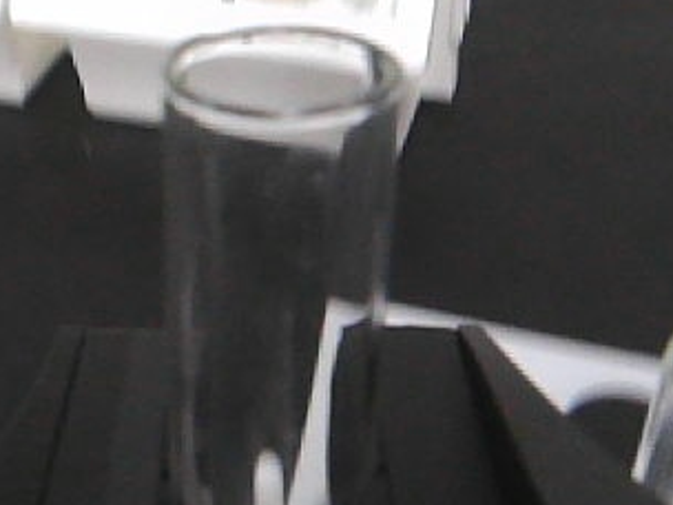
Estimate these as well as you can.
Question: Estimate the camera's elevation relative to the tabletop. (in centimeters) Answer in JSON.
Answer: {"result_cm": 25.5}

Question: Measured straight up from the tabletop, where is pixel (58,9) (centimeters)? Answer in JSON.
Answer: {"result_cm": 6.0}

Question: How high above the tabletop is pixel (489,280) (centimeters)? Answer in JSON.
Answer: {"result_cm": 0.0}

